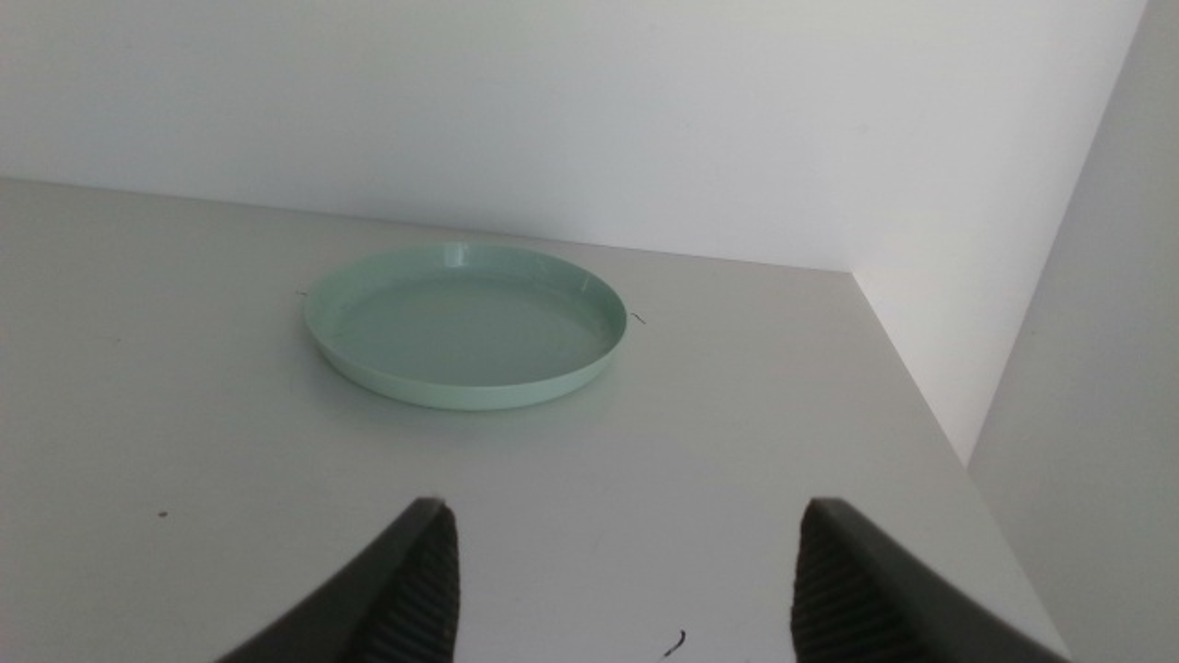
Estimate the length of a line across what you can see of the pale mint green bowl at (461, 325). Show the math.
Real size ≈ 17.9 cm
Opposite edges: (308, 326), (625, 326)
Size in the image = 625 − 308 = 317 px
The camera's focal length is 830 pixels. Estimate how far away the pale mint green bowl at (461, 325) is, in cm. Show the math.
Depth = focal length × real size / size in the image = 830 × 17.9 / 317 = 46.9 cm
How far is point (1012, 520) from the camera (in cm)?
65.1
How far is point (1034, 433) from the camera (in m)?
0.636
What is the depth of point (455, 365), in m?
0.457
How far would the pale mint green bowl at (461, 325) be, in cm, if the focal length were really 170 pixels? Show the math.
Depth = focal length × real size / size in the image = 170 × 17.9 / 317 = 9.6 cm
